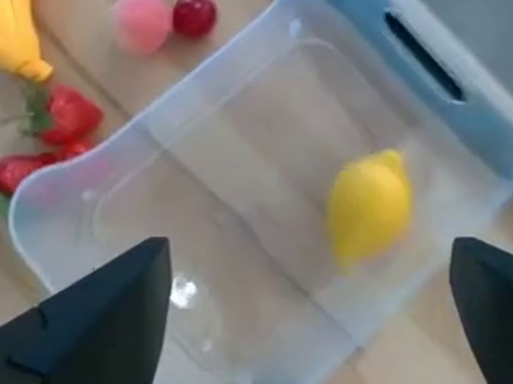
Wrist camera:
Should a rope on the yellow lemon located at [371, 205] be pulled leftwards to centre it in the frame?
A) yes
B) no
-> A
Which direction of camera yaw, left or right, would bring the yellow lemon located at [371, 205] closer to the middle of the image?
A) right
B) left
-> A
